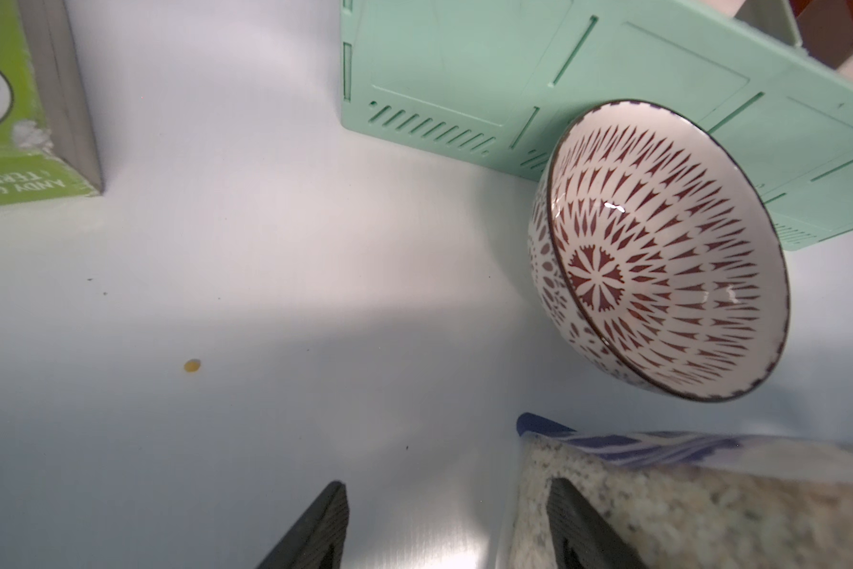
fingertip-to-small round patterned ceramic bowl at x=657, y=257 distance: 5.8 inches
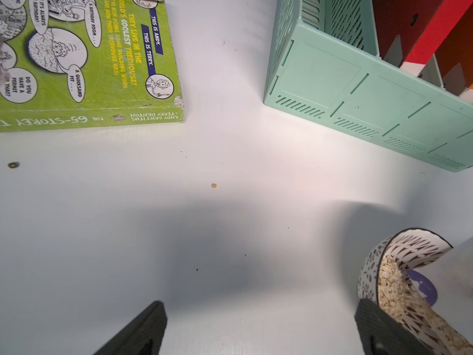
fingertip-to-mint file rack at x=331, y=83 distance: 7.8 inches
